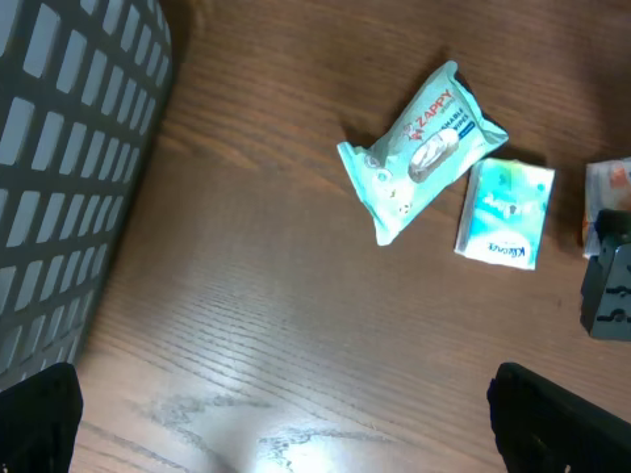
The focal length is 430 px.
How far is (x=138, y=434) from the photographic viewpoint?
349 millimetres

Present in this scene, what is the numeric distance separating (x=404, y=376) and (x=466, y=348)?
0.053 metres

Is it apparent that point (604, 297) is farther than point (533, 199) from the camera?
No

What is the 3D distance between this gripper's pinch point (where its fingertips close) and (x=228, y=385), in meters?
0.276

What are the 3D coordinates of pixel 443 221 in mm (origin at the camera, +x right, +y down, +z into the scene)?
(100, -12, 345)

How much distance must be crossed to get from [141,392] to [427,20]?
38.1 centimetres

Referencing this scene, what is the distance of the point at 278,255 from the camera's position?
0.345 m

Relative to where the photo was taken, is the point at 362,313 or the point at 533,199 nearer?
the point at 533,199

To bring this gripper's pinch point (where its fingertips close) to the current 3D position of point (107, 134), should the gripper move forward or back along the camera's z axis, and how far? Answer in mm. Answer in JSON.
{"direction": "forward", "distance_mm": 142}

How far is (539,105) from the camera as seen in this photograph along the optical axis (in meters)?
0.343

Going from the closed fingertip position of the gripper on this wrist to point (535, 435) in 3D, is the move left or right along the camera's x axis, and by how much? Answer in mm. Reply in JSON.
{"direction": "right", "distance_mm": 47}

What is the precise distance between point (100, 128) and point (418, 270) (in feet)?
0.814

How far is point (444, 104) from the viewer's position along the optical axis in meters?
0.305

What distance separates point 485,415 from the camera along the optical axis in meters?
0.350

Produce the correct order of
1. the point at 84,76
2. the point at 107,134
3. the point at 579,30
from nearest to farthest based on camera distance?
the point at 84,76
the point at 107,134
the point at 579,30

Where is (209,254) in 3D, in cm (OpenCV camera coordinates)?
(-8.7, 1.5, 34.4)

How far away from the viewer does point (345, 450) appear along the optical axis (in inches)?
13.79

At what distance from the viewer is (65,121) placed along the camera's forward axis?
0.187m

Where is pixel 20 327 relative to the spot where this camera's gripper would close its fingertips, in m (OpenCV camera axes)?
(-0.147, 0.014, 0.117)

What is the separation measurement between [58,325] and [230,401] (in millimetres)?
151

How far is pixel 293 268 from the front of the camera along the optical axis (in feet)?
1.132

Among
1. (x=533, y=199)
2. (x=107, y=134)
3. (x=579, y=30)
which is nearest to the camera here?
(x=107, y=134)

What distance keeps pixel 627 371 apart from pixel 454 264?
0.515 feet

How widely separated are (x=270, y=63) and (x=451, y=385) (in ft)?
0.970

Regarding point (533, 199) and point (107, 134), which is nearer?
point (107, 134)

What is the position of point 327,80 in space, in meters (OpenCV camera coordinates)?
(0.009, -0.124, 0.341)

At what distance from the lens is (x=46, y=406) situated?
0.082 meters
